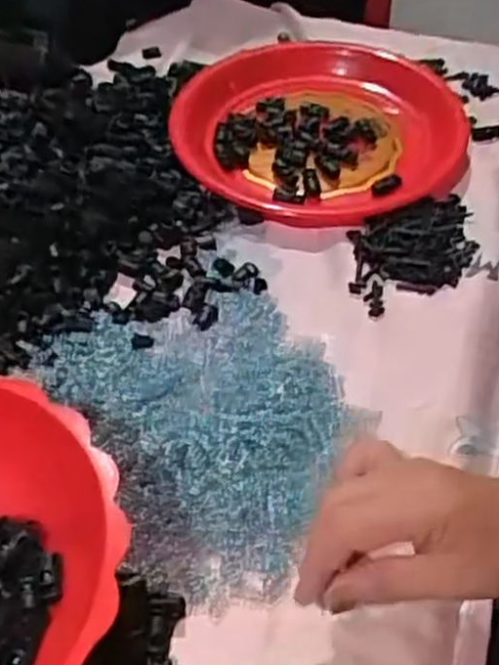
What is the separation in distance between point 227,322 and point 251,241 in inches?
3.84

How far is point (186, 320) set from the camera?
0.57 meters

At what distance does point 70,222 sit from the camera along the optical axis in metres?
0.61

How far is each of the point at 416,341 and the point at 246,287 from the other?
0.14 m

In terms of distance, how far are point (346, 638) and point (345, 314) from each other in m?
0.26

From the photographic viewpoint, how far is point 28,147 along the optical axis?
69.7cm

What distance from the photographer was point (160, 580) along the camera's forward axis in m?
0.42

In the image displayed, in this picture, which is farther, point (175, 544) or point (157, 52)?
point (157, 52)

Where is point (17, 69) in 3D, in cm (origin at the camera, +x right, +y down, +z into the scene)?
(-22.0, -24.7, 78.5)

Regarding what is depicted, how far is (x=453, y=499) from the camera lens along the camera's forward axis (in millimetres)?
346

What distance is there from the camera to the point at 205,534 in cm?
43.8

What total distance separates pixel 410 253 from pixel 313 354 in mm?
120

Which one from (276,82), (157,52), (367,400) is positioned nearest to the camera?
(367,400)

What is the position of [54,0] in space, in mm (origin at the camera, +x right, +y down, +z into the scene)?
(-201, -342, 860)

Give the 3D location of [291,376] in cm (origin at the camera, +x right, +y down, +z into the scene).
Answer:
(2.9, 3.0, 51.2)

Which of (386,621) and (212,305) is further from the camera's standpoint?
(212,305)

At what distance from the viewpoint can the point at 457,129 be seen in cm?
72.6

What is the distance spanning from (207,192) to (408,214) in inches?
6.65

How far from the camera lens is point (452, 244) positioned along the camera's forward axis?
2.017ft

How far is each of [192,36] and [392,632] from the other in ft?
2.38

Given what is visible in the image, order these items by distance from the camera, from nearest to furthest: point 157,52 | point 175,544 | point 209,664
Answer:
point 209,664 < point 175,544 < point 157,52

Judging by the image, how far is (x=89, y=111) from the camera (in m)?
0.74

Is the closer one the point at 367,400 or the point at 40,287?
the point at 367,400
